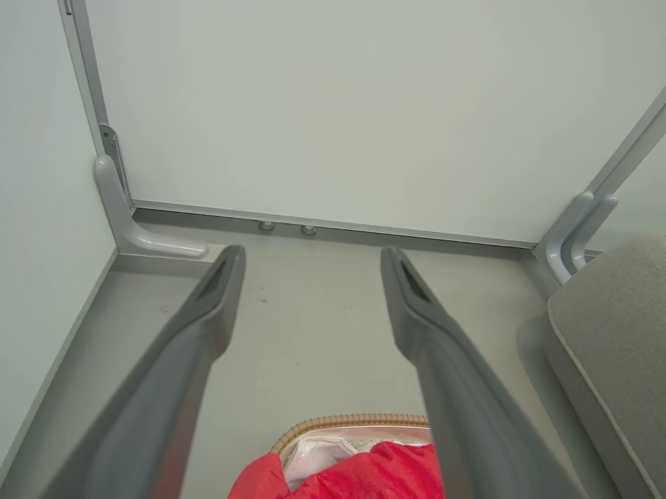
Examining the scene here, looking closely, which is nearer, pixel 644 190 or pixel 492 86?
pixel 492 86

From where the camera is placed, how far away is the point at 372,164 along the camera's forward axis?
0.646 meters

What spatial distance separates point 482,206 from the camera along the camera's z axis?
0.748 meters

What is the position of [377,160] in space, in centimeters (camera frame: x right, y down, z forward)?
(8.4, -16.9, 64.0)

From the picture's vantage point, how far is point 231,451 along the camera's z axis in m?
0.461

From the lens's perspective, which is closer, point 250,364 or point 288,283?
point 250,364

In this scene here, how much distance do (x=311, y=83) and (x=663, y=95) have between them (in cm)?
63.2

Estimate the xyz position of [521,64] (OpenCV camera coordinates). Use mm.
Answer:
(300, -296, 543)

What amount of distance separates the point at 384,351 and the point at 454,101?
45.2 cm

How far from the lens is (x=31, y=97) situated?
0.302 m

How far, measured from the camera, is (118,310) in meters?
0.563

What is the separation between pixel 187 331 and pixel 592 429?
686mm

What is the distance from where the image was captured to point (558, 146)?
0.660m

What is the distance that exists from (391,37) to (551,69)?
27.5cm

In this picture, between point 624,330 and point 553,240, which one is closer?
point 624,330

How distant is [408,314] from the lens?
8.4 centimetres

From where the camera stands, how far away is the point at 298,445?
36.4cm

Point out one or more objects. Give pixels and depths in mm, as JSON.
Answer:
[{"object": "clothing", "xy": [371, 474], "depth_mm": 359}]
